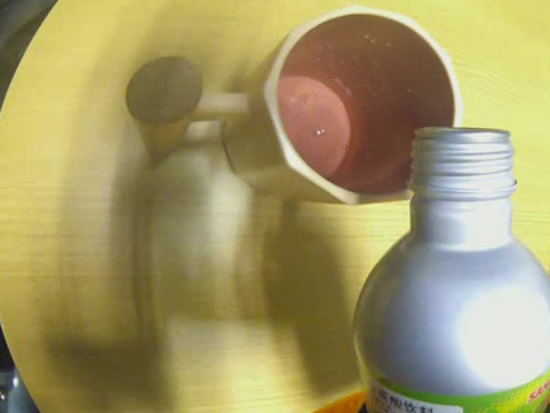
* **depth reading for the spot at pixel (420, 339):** 3.1 inches
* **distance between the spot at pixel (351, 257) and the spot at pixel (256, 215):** 3.2 inches
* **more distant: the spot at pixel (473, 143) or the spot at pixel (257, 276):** The spot at pixel (257, 276)
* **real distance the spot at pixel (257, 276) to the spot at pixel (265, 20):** 8.8 inches
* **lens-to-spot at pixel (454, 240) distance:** 3.3 inches
